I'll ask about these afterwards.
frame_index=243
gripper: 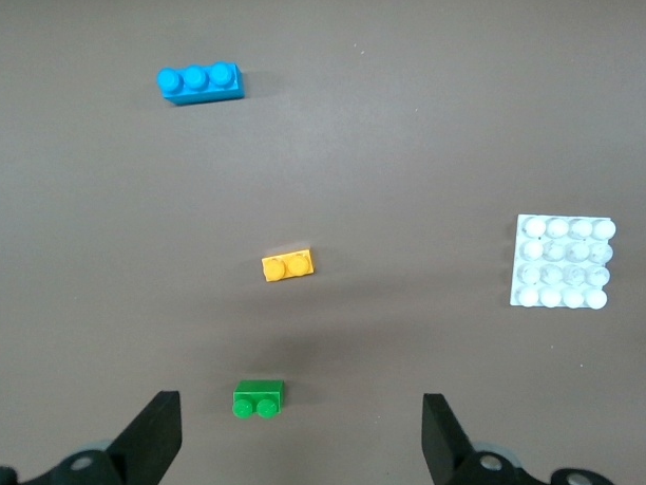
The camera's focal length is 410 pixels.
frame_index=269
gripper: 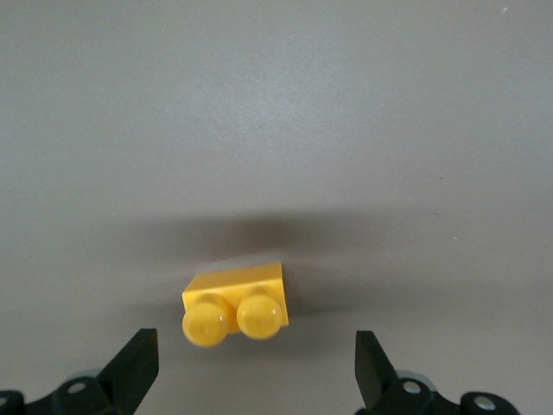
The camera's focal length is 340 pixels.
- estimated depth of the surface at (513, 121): 23.1 centimetres
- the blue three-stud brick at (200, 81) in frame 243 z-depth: 49.0 centimetres
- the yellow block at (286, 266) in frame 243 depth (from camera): 53.0 centimetres
